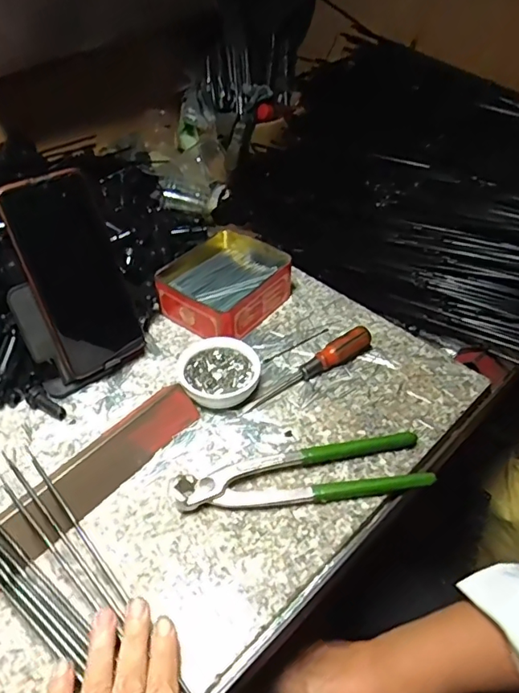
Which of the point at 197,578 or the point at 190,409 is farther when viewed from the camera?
the point at 190,409

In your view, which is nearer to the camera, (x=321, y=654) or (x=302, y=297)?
(x=321, y=654)

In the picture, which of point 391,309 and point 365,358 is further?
point 391,309

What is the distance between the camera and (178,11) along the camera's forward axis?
0.67 metres

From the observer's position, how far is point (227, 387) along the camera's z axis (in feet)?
1.52

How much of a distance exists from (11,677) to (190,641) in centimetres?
10.8

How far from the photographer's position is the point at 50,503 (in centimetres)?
37.1

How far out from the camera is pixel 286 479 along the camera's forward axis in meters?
0.41

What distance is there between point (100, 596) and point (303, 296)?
14.38 inches

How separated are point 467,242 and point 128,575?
47.9cm

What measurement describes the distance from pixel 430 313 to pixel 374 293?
6.8cm

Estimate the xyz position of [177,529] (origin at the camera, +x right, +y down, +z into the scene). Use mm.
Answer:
(-60, 135, 382)

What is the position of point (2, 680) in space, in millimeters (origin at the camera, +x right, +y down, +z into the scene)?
(-155, 201, 311)

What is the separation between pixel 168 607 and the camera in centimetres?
34.2

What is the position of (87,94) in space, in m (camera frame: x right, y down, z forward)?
(-0.225, -0.328, 0.674)

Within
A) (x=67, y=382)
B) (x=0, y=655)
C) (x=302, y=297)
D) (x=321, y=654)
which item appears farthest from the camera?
(x=302, y=297)

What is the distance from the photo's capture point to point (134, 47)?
66.2 cm

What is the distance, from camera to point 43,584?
334 mm

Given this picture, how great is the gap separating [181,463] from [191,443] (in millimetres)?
21

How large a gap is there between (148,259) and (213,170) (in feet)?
0.87

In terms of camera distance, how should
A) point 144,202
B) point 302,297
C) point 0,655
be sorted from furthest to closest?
1. point 144,202
2. point 302,297
3. point 0,655

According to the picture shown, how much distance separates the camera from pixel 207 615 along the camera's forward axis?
0.34m

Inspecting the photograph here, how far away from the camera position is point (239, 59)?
723 millimetres
